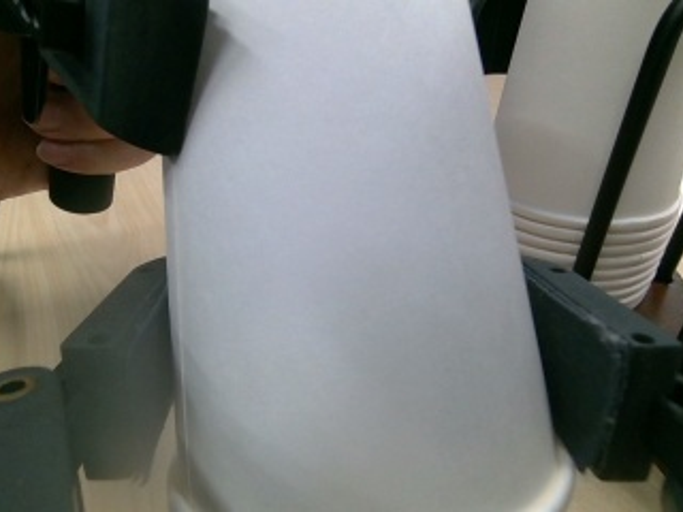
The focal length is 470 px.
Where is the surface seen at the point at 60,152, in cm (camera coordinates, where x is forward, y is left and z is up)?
(14.5, 9.2, 3.4)

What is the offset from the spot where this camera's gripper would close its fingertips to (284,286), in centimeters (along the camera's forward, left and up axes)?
(-6.0, 0.7, 0.3)

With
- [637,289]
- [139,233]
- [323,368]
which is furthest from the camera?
[139,233]

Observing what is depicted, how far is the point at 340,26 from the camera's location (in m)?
0.05

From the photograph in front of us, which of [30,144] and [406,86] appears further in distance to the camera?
[30,144]

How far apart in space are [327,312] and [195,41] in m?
0.04

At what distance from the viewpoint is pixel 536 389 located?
63 mm

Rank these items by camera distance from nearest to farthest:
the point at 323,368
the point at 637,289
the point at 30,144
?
the point at 323,368
the point at 30,144
the point at 637,289

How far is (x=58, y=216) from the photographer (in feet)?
1.00

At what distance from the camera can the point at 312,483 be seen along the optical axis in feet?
0.17

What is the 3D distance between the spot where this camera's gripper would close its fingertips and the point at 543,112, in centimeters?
10.2

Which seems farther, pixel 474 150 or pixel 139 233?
pixel 139 233

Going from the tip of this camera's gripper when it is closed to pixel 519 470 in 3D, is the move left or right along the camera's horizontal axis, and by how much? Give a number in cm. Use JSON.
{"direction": "right", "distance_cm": 2.2}

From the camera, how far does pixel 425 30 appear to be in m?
0.06

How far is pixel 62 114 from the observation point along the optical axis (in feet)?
0.43

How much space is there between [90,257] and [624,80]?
26.3 cm

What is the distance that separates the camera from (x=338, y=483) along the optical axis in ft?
0.17

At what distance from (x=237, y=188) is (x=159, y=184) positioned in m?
0.32

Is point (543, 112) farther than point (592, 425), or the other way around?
point (543, 112)

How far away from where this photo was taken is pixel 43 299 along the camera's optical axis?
0.23 meters

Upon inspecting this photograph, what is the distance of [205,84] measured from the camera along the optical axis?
5.6 centimetres

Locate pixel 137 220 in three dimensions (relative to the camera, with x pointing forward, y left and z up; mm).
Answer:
(296, 134, 23)

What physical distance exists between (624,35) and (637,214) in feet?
0.20

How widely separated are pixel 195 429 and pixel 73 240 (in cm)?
26.5

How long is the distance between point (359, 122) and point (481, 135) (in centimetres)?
1.8

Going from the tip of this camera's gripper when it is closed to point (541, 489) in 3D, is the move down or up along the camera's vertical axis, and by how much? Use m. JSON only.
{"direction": "down", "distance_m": 0.023}

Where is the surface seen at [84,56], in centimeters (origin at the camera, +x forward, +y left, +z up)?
(6.3, 3.6, 2.8)
